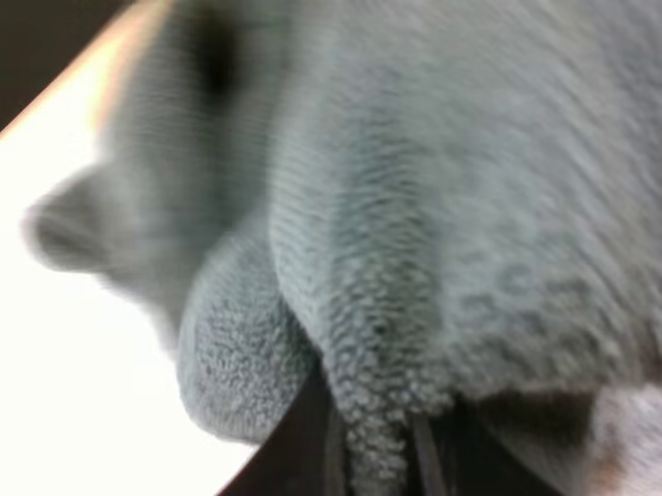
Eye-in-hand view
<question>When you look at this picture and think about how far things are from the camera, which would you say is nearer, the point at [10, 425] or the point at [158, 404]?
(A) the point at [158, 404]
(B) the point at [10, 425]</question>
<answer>A</answer>
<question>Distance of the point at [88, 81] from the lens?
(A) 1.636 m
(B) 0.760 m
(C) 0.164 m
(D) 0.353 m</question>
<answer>D</answer>
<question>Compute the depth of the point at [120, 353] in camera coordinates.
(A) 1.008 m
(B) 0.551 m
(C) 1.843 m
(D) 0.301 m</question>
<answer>D</answer>
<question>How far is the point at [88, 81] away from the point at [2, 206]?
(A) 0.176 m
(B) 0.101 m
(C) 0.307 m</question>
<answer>B</answer>
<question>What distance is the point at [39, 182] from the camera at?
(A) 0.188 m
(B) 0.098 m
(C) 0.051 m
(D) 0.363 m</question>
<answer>D</answer>
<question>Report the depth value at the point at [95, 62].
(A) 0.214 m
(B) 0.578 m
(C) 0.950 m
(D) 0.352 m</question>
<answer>D</answer>
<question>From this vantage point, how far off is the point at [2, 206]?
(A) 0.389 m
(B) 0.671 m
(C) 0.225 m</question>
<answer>A</answer>
